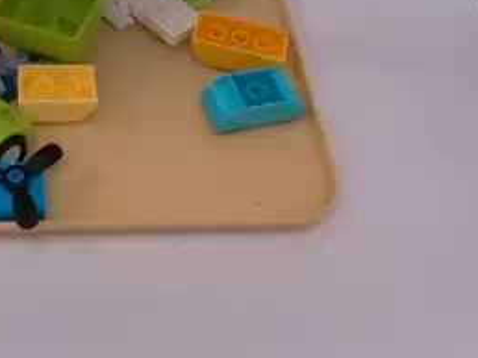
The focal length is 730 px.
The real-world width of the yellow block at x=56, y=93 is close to 48 millimetres.
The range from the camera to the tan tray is 455 millimetres.
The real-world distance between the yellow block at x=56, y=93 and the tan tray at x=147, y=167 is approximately 73 millimetres.
